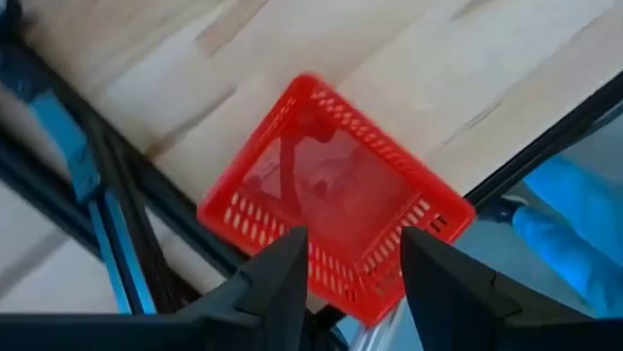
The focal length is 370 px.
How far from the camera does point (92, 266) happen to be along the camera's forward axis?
0.304 m

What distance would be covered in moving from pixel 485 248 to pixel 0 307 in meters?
1.133

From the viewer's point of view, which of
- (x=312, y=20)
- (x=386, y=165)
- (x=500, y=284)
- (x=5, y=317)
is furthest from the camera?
(x=386, y=165)

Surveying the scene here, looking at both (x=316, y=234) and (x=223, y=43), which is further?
(x=316, y=234)

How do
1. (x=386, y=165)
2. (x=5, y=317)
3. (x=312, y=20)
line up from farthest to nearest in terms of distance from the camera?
(x=386, y=165) → (x=312, y=20) → (x=5, y=317)

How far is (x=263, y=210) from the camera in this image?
11.68 inches

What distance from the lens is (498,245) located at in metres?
1.103

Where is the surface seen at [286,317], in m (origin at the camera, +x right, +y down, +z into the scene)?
(-0.005, 0.028, 0.071)

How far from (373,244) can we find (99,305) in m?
0.242

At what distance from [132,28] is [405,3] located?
198 millimetres

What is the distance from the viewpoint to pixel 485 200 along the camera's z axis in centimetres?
32.0

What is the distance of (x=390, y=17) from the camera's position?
0.271 m

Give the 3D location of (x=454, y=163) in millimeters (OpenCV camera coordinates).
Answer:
(125, -10, 311)

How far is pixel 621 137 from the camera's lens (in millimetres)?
970

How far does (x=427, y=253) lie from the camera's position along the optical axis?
83mm

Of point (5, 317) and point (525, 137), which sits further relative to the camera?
point (525, 137)

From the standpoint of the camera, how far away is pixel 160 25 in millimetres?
263

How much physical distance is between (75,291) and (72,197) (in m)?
0.088

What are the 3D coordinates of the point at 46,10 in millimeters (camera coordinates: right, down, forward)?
(-180, -112, 256)

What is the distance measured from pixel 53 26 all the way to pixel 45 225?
153mm

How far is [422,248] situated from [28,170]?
0.991 feet

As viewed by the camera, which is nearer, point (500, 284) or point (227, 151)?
point (500, 284)

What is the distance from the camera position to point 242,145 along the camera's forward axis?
0.295m
